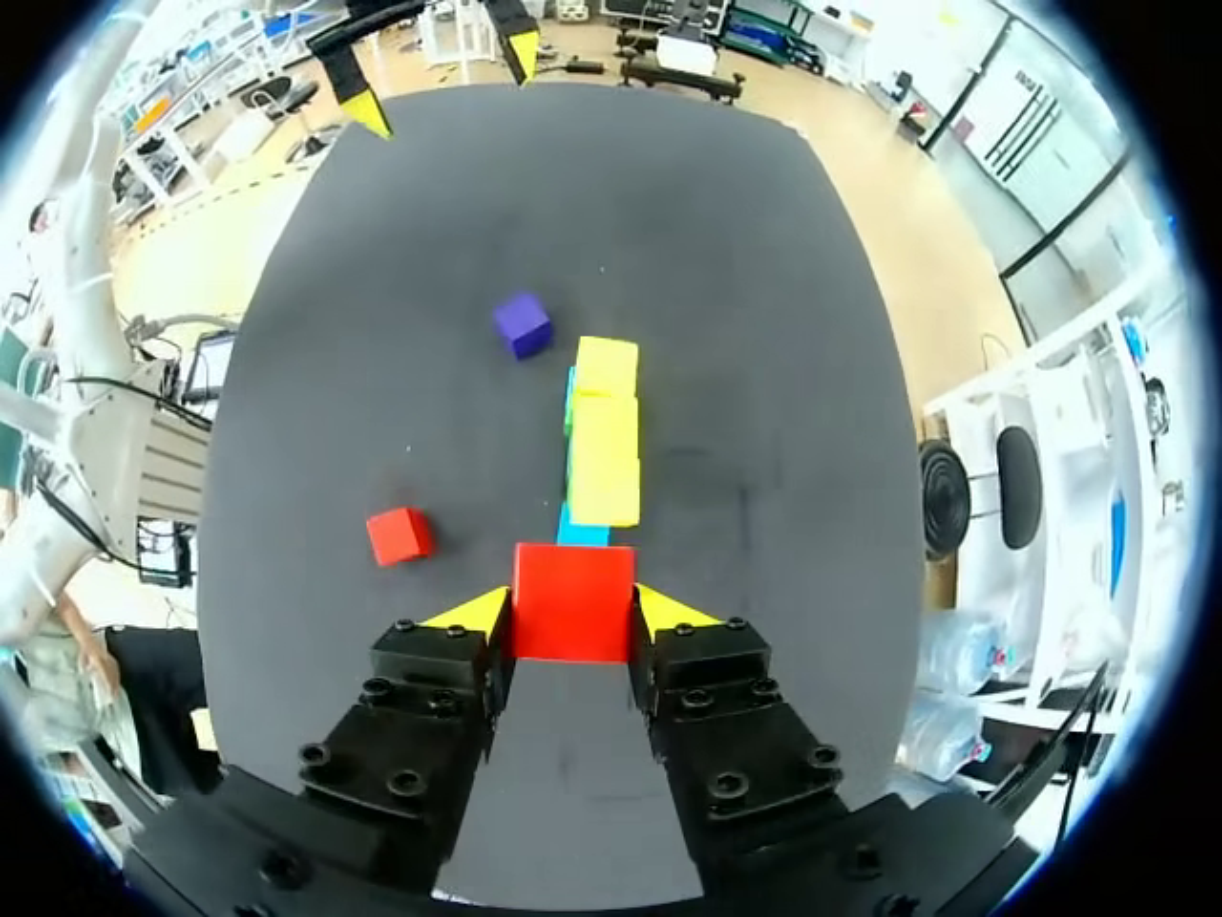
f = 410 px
If a sideways scanning beam hits the red cube @ (401, 535) after the yellow cube @ (604, 358), is it travelling toward the left or right?
Answer:
left
Would it be a mistake to describe the red cube @ (401, 535) as being to the right of the yellow cube @ (604, 358) in this photo?
Answer:
yes
